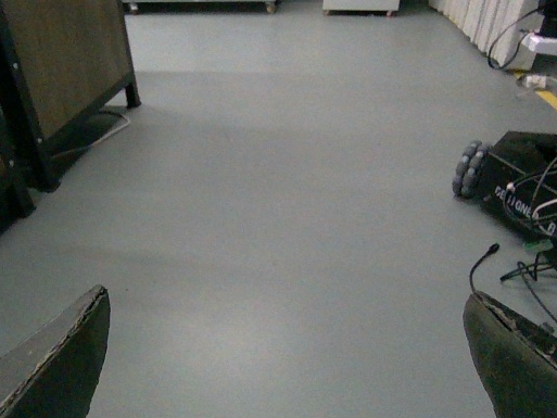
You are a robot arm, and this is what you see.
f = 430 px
- 3D distance between the spot at pixel (476,351) and the spot at pixel (28,126) (metres): 1.275
- the spot at pixel (549,413) distance from the spot at pixel (54,410) (metres): 0.087
- depth reading for the spot at pixel (72,356) (metres): 0.078
- d_depth(the spot at pixel (28,126), the spot at pixel (549,413)) (metres): 1.043
- depth of the spot at pixel (526,327) (metres): 0.086
